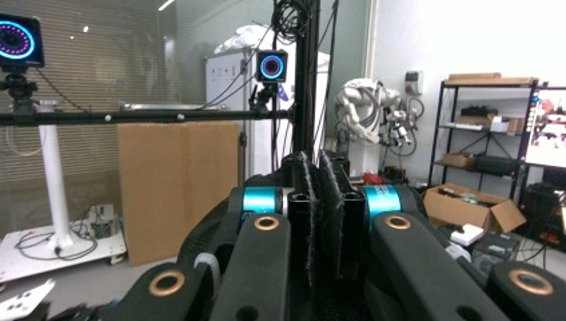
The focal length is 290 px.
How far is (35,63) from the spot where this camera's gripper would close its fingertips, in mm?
1014

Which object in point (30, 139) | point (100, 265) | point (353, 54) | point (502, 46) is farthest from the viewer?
point (353, 54)

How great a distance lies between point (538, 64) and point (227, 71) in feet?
8.44

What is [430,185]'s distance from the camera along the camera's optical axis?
10.119 feet

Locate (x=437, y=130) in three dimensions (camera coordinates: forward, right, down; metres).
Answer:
(2.858, 1.522, -0.295)

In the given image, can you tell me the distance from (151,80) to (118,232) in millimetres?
1216

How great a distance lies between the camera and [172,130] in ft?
5.85

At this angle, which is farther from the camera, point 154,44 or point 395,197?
point 154,44

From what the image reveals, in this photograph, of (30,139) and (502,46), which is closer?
(30,139)

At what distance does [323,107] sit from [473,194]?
5.092 feet

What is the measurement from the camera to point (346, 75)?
348.6 centimetres

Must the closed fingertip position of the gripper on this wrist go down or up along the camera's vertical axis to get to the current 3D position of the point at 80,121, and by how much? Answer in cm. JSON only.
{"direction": "up", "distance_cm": 13.4}

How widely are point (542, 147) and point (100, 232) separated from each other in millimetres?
2572

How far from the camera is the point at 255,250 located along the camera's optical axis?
0.06 meters

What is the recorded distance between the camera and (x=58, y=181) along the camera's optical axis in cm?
177.4

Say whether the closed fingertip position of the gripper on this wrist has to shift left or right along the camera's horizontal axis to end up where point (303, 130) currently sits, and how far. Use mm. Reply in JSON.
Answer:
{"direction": "right", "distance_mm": 93}

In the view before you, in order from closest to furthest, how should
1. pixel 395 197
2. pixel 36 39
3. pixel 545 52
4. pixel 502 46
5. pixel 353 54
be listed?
pixel 395 197 < pixel 36 39 < pixel 545 52 < pixel 502 46 < pixel 353 54

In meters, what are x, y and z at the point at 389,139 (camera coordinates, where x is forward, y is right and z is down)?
(2.942, 1.074, -0.207)

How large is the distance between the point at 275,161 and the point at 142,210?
3.155ft

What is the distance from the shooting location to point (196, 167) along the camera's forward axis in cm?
190.8

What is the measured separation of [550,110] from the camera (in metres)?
1.30

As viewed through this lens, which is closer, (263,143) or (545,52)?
(263,143)

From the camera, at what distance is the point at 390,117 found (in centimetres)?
304.0

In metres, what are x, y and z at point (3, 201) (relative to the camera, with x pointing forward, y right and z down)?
(2.069, -2.005, 0.294)

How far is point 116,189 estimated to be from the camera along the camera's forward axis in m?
2.33

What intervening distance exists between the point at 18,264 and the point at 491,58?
3943mm

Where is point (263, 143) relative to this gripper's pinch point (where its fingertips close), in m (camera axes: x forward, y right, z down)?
(1.912, -0.145, -0.121)
